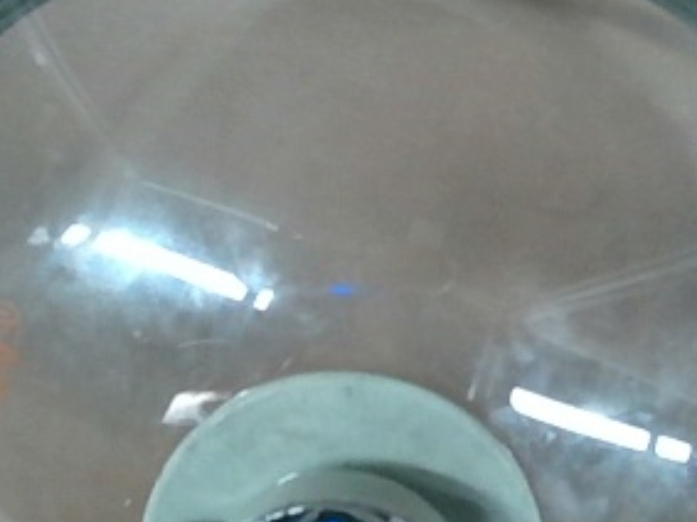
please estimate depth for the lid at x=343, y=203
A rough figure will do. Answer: 25 centimeters.
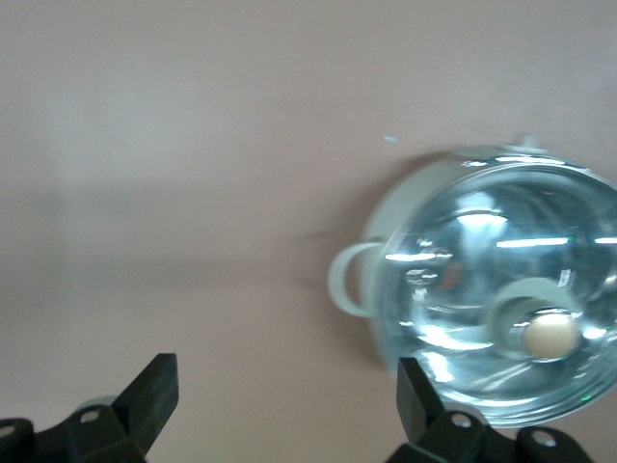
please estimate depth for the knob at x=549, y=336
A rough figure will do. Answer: 27 centimeters.
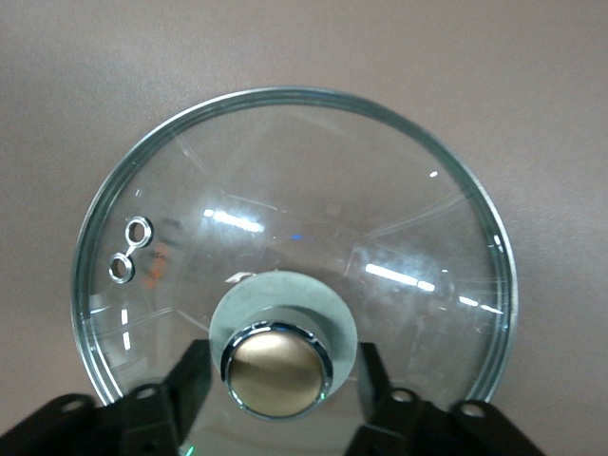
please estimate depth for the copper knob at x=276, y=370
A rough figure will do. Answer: 14 centimeters.
